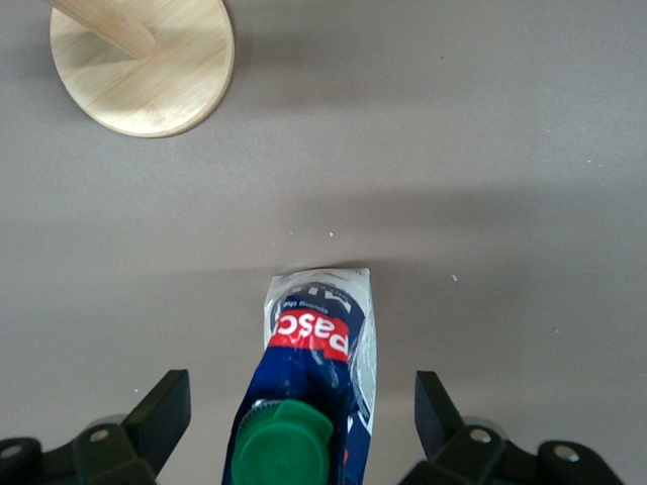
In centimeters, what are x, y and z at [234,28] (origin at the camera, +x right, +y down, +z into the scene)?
(-6.6, -15.4, 27.5)

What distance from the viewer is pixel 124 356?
31.8 cm

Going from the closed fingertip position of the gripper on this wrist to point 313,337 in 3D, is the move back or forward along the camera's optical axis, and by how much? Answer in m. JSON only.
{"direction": "back", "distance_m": 0.024}

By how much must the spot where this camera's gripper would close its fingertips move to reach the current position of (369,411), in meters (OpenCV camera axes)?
(0.035, 0.032, 0.058)

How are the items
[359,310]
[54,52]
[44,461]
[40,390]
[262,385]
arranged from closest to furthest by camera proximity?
[44,461] < [262,385] < [359,310] < [54,52] < [40,390]

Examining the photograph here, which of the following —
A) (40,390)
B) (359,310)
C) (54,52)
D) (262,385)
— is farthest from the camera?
(40,390)

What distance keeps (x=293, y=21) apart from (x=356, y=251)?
170mm

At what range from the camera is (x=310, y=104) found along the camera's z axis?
0.928 feet

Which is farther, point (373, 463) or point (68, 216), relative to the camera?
point (373, 463)

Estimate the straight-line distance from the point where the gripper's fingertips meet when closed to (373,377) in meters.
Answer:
0.104

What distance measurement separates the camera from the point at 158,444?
12.5 centimetres

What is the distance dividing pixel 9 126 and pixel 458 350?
1.255 ft

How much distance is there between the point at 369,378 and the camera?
238mm

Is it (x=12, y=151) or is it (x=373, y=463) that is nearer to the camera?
(x=12, y=151)

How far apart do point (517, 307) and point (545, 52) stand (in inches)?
7.44

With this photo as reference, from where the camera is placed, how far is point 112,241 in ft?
0.991

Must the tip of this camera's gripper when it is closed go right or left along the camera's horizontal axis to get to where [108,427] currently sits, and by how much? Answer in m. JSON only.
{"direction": "left", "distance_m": 0.052}

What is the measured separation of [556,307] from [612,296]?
0.044m

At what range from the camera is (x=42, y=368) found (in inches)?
12.63

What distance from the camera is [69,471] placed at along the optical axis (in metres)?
0.099

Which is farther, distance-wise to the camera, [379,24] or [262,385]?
[379,24]

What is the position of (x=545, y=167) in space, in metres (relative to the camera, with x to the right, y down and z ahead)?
(0.162, -0.059, 0.289)

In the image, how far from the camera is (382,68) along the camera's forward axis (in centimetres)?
27.8

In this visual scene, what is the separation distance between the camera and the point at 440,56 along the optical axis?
27.6 centimetres

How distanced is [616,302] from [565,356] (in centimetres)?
5.7

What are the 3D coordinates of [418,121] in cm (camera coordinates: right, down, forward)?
(6.6, -9.1, 28.4)

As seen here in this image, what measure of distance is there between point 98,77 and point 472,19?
265mm
